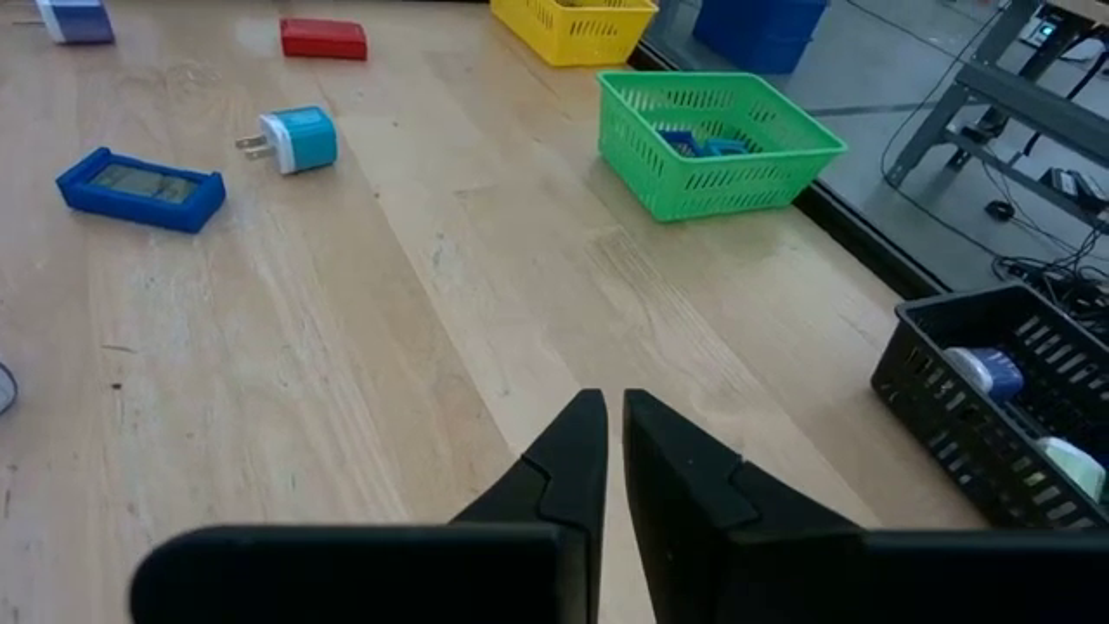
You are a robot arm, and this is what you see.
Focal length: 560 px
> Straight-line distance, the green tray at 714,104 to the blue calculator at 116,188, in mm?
399
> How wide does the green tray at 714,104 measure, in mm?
171
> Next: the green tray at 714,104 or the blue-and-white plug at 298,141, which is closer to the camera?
blue-and-white plug
